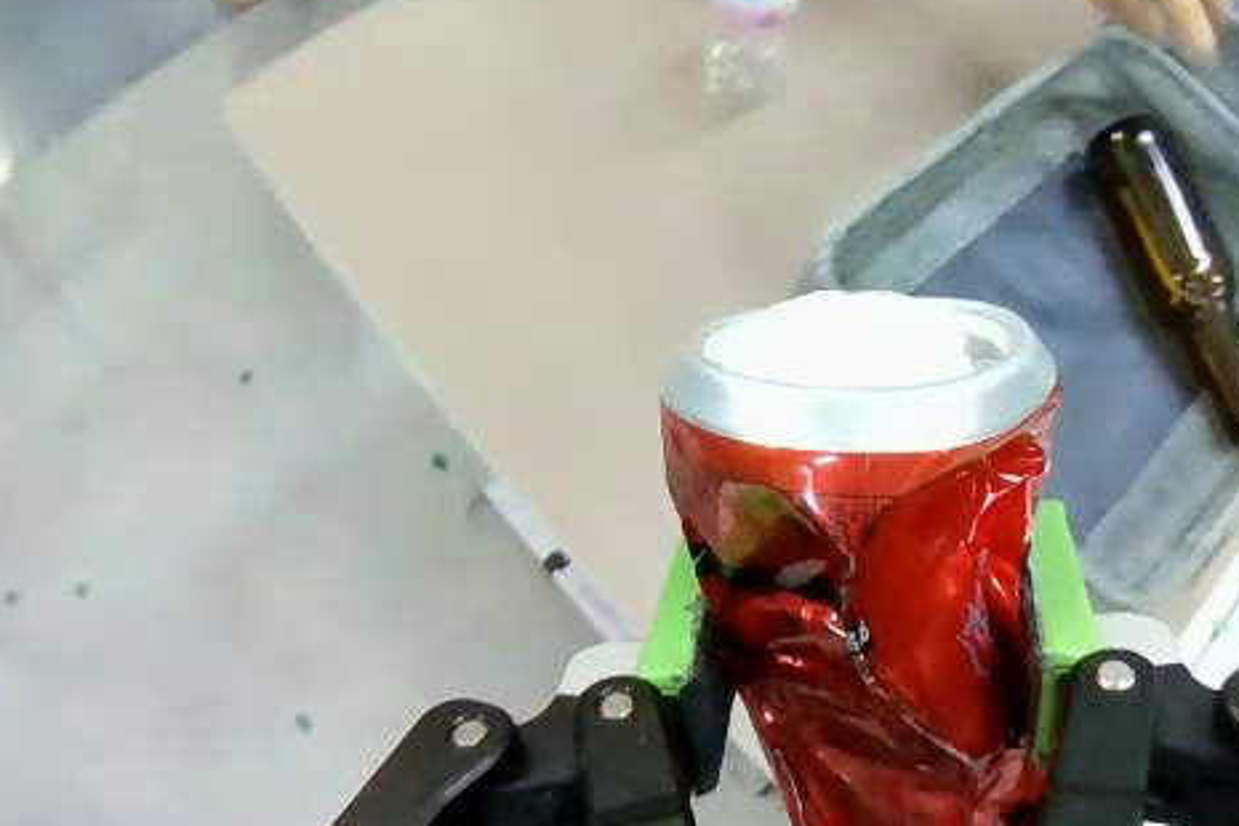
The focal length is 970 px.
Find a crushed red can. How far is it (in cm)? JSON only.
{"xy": [856, 435], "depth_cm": 10.5}
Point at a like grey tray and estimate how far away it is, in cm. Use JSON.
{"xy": [1147, 472], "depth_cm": 47.5}
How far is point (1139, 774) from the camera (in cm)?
7.8
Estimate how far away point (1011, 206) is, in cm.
54.2
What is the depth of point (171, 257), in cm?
150.8
